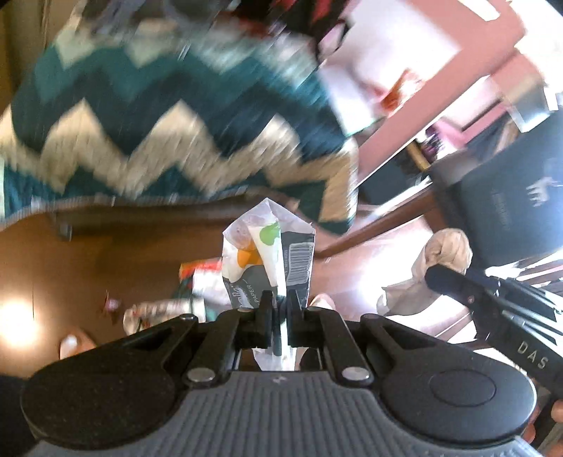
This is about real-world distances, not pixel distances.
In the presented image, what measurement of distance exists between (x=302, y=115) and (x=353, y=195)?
20.2cm

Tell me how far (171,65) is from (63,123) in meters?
0.20

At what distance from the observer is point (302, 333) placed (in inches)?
3.68

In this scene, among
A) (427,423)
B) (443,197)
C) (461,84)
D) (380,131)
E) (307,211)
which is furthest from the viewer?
(307,211)

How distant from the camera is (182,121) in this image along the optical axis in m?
0.32

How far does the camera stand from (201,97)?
348 mm

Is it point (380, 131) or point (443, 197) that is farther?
point (380, 131)

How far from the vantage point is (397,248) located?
0.97 m

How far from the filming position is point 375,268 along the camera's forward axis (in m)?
0.87

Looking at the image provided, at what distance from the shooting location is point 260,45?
0.47 m

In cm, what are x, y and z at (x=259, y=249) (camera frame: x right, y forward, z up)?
(-0.9, 13.1, -0.8)

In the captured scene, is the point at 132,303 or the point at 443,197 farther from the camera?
the point at 132,303

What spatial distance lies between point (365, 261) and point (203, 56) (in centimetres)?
76.2

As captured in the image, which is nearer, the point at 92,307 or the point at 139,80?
the point at 139,80

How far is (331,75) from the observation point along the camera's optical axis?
701 mm

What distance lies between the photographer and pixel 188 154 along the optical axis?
0.35 metres

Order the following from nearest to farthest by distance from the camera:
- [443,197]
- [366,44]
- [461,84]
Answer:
[461,84] → [443,197] → [366,44]

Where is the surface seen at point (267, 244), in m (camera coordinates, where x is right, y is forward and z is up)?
(-0.005, 0.130, -0.005)

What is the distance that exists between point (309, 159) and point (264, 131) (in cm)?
10.5

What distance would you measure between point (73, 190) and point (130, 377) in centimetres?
43.1

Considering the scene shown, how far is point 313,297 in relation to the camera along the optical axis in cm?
72.6

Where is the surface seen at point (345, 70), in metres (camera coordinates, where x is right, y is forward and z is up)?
(0.224, 0.747, 0.545)

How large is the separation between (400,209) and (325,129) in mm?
247
